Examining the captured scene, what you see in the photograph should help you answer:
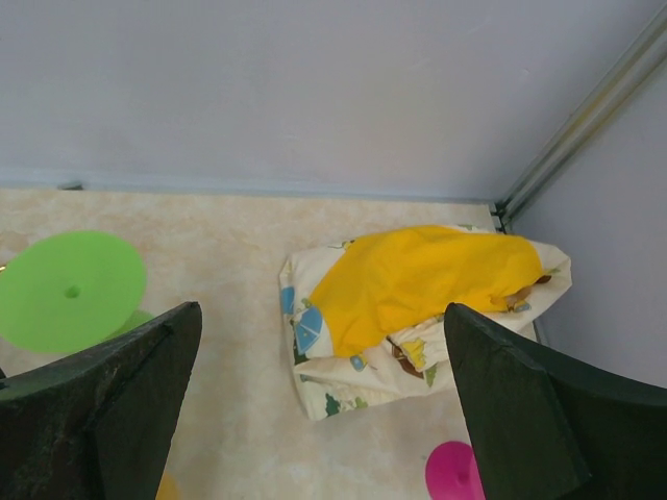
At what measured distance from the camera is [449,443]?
45.2 centimetres

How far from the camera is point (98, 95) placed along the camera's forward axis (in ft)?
1.467

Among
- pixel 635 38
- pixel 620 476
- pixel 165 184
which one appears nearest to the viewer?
pixel 620 476

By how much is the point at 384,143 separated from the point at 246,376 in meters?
0.337

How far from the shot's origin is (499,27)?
40.8cm

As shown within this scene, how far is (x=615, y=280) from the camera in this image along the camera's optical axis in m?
0.476

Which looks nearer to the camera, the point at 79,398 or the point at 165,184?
the point at 79,398

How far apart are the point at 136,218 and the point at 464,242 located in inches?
16.60

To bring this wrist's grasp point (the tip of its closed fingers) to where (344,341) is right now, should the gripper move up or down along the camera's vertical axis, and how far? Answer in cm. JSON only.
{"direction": "down", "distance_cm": 7.0}

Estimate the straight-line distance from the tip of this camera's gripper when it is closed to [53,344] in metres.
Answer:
0.149

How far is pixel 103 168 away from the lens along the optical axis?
54.2cm

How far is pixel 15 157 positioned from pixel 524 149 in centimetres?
67.7

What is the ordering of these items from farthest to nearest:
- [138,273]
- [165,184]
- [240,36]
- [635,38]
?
[165,184] → [635,38] → [240,36] → [138,273]

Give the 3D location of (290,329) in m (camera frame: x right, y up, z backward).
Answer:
(-0.049, -0.087, -0.464)

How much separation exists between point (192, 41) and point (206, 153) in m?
0.158

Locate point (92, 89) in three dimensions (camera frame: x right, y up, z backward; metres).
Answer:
(-0.263, 0.179, -0.440)

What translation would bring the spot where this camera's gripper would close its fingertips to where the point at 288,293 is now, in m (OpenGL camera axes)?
(-0.050, -0.028, -0.339)

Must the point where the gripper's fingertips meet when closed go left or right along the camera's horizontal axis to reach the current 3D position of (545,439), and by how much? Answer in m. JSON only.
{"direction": "right", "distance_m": 0.046}

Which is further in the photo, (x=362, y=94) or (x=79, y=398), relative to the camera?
(x=362, y=94)

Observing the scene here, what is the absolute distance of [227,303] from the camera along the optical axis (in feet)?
1.608

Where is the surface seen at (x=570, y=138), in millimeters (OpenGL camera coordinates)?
(307, 149, -523)

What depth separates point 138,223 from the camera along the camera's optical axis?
522mm

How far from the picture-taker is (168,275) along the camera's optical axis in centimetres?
49.5

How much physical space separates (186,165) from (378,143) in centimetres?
26.0

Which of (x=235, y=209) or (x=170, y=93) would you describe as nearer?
(x=170, y=93)

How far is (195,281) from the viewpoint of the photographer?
49.7cm

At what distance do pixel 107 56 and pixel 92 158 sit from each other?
16.5 centimetres
